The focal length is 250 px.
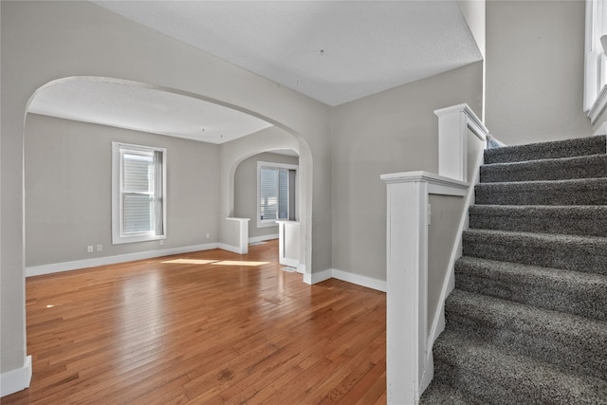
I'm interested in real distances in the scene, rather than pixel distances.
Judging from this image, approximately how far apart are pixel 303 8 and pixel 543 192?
229 cm

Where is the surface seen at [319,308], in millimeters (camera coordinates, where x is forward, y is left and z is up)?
(2824, -175, -1185)

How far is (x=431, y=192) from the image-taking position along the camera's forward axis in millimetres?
1441

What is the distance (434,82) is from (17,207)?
3844 millimetres

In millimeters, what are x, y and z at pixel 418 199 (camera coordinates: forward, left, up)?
(1261, -574, 14)

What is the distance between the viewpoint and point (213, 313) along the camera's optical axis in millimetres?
2701

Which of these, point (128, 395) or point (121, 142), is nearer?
point (128, 395)

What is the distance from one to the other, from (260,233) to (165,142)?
10.9 feet

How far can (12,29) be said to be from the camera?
1.56 meters

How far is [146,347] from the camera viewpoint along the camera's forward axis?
2082 millimetres

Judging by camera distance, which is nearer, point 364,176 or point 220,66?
point 220,66

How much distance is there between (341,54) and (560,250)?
2343mm

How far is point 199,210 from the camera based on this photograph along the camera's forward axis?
5.96 m

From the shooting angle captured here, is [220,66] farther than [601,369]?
Yes

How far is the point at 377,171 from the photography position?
3.41m

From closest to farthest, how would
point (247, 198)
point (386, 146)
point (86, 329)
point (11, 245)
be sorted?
point (11, 245) < point (86, 329) < point (386, 146) < point (247, 198)

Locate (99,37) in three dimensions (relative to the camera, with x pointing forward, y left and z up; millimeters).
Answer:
(1902, 1535, 1240)

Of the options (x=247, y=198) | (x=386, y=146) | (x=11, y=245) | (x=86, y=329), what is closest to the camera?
(x=11, y=245)

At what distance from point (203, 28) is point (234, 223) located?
13.7 ft

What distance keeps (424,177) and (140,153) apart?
5.51m

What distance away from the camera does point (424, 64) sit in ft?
8.83

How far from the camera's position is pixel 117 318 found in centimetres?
260

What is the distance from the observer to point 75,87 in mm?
3105
